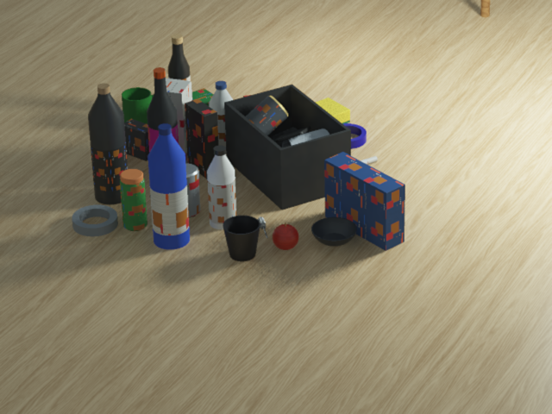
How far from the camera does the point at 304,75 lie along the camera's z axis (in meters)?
5.049

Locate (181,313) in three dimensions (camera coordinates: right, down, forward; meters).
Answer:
(-0.214, 0.242, 4.017)

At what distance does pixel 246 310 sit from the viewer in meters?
4.020

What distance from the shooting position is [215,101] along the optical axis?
4.603m

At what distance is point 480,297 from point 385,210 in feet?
1.035

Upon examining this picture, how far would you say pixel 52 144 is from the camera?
4.726 m

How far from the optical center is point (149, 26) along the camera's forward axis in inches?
211.05

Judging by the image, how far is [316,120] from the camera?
4.537 metres

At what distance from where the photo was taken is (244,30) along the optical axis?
531.9 centimetres

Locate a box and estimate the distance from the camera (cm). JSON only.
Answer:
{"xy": [201, 134], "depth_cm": 449.3}

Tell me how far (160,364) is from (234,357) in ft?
0.526

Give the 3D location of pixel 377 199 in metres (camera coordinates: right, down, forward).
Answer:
(0.239, -0.017, 4.180)

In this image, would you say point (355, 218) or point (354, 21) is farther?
point (354, 21)

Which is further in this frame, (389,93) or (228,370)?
(389,93)

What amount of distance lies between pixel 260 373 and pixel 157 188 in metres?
0.596

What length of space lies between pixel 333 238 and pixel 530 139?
726 millimetres

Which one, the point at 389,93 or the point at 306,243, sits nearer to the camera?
the point at 306,243

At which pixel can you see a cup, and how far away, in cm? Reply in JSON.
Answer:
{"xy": [241, 236], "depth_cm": 415.1}

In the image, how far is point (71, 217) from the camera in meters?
4.394
